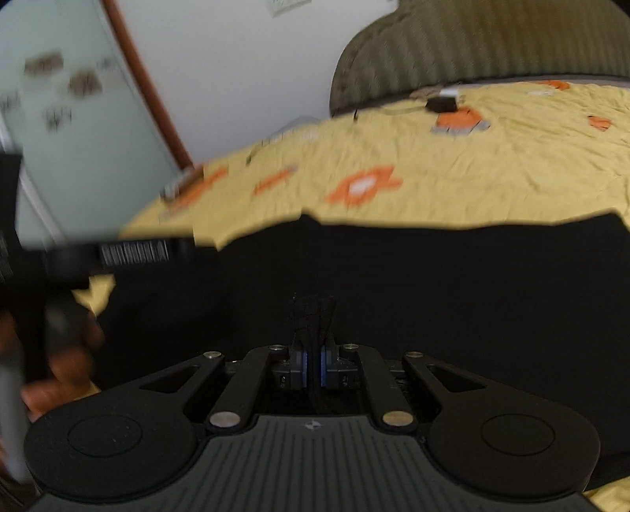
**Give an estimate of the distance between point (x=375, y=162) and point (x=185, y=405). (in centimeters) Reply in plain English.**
The 3D distance between point (x=375, y=162) and point (x=185, y=405) comes to 38.1 centimeters.

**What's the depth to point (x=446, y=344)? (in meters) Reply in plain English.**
Relative to the camera, point (x=446, y=344) sits at a depth of 0.133 meters.

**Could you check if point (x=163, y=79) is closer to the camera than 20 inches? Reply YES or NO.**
NO

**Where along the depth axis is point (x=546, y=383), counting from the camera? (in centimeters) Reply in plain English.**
The camera sees point (x=546, y=383) at a depth of 9.3 centimeters.

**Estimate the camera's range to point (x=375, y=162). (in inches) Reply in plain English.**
Point (x=375, y=162) sits 14.9 inches from the camera.

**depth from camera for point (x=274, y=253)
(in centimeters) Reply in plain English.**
The z-distance from the camera to point (x=274, y=253) is 26.1 centimeters.

